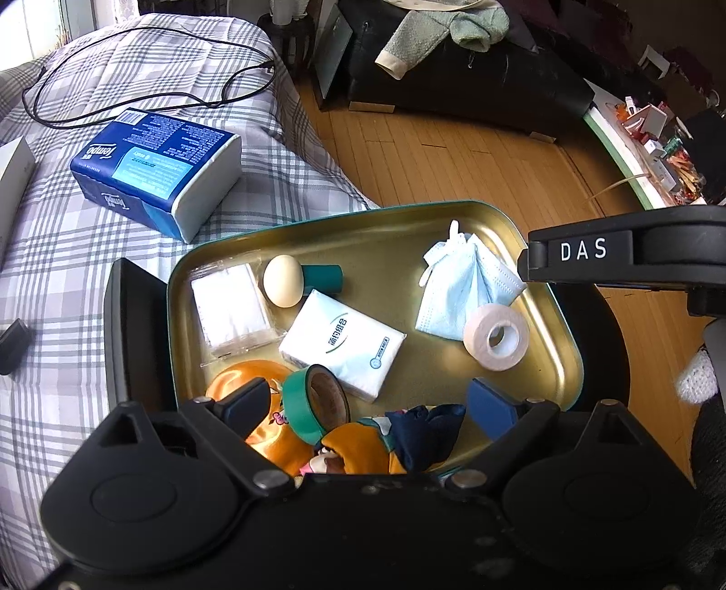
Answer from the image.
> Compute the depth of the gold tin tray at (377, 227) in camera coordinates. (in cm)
approx. 28.9 centimeters
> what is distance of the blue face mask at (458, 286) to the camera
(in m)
approx. 0.248 meters
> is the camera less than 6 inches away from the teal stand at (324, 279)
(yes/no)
no
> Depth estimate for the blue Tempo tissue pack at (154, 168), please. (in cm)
approx. 22.1 centimeters
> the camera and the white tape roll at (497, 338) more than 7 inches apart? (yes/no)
yes
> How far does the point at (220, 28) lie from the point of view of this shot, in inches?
approx. 17.4 inches
